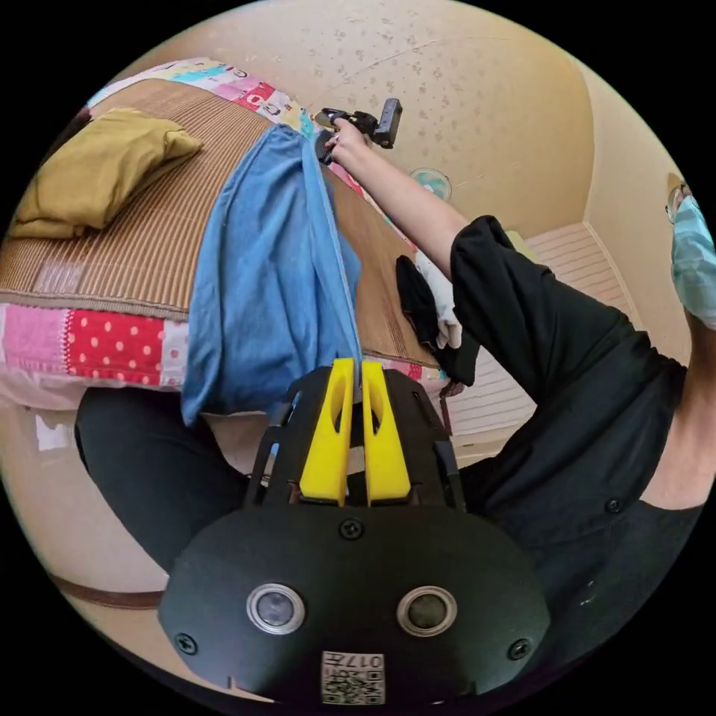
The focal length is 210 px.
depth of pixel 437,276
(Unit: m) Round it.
Around 0.64 meters.
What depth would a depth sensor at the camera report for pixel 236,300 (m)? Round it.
It's about 0.20 meters away.
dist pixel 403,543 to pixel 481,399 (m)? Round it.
About 2.60 meters, straight-line.
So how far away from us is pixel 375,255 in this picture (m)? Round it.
Looks like 0.60 meters.
